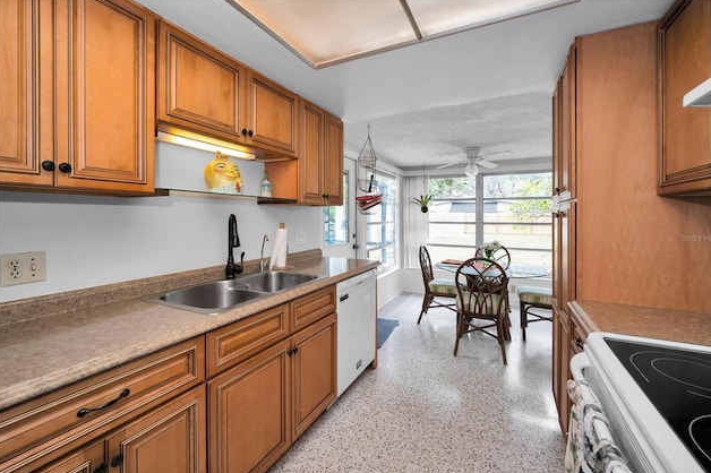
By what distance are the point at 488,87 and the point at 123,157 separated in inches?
84.1

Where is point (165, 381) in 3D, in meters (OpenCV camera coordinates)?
(-0.64, 0.49, 1.05)

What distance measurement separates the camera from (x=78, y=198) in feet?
4.44

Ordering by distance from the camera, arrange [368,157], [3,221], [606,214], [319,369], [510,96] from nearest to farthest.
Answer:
[3,221] → [606,214] → [319,369] → [510,96] → [368,157]

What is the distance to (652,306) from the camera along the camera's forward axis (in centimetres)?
143

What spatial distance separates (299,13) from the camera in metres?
1.40

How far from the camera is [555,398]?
207cm

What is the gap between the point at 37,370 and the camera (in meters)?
0.79

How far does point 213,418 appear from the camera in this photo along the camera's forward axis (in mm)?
1227

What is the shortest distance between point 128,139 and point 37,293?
700mm

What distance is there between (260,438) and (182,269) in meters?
1.00

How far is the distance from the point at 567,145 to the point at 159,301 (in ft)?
7.20

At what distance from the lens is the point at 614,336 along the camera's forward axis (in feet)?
3.63

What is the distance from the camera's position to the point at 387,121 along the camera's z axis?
3.06 metres

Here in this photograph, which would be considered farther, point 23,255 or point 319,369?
point 319,369

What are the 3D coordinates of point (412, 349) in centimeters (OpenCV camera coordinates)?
(59, 116, 315)

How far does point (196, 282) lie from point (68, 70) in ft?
3.71

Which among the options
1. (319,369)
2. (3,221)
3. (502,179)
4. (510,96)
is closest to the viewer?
(3,221)

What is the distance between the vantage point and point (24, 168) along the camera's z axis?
39.1 inches

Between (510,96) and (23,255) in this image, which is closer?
(23,255)

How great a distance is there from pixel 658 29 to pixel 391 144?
2726 millimetres

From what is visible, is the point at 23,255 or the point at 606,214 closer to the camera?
the point at 23,255

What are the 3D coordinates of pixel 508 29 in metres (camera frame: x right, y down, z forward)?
(0.73, -0.98, 1.47)
